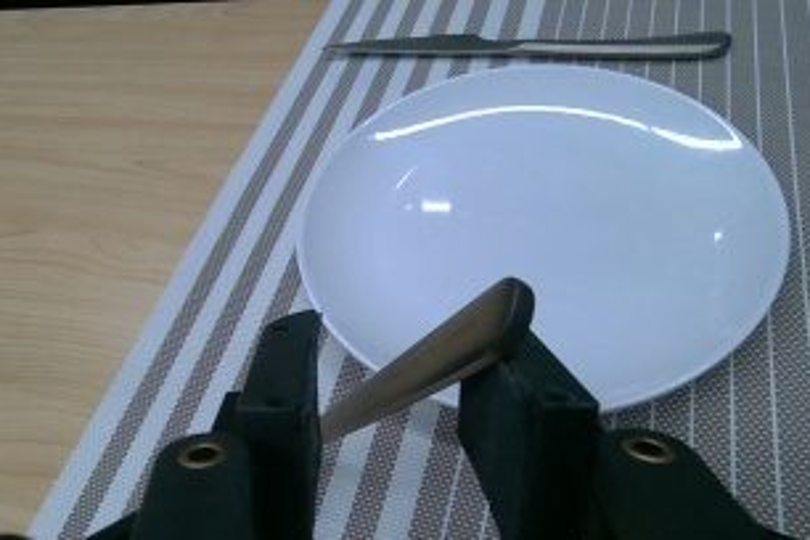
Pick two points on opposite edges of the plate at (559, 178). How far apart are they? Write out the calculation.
Actual size ≈ 19.7 cm
Opposite edges: (312, 188), (784, 271)
Size in pixels = √((784 - 312)² + (271 - 188)²) = 479 px
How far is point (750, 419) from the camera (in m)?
0.202
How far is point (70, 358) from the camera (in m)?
0.281
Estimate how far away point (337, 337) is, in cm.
23.2
